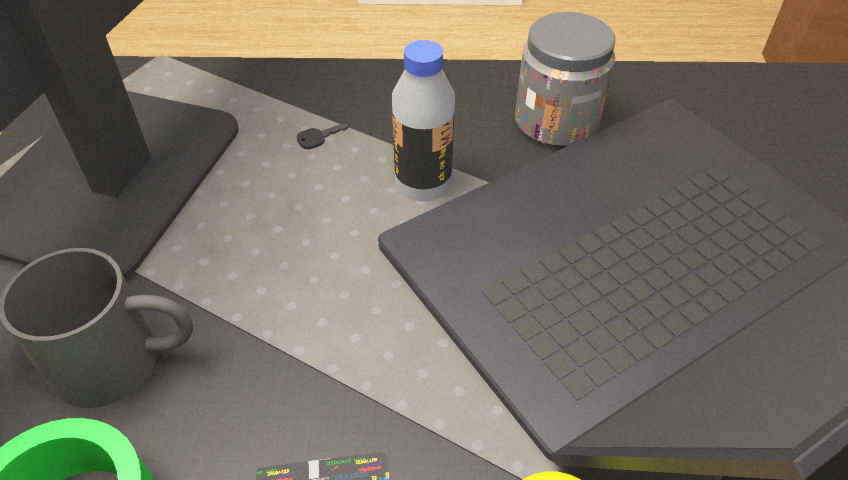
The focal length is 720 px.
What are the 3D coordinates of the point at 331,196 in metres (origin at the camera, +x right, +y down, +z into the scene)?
(-0.082, -0.039, 0.638)

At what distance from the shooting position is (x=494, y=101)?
0.732 meters

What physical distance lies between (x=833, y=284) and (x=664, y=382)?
0.144 meters

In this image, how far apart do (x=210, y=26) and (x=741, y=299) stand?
2250 mm

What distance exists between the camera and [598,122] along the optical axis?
2.233 feet

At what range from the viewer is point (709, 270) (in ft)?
1.856

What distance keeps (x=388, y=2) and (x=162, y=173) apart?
2.032 metres

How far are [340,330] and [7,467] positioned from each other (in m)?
0.228

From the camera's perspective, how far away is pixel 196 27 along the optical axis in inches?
95.54

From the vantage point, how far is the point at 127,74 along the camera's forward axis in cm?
76.1

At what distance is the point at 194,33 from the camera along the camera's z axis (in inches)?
94.59

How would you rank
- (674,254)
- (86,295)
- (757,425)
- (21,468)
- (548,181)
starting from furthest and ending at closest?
1. (548,181)
2. (674,254)
3. (86,295)
4. (21,468)
5. (757,425)

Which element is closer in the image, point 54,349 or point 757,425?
point 757,425

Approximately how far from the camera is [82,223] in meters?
0.601

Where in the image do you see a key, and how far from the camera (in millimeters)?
(317,136), 686 millimeters

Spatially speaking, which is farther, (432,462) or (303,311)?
(303,311)

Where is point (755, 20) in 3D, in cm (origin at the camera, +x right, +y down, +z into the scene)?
(113.8, -75.3, 246.5)

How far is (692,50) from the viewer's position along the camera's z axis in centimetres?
234.5

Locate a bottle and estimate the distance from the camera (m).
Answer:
[423,124], 0.569 m
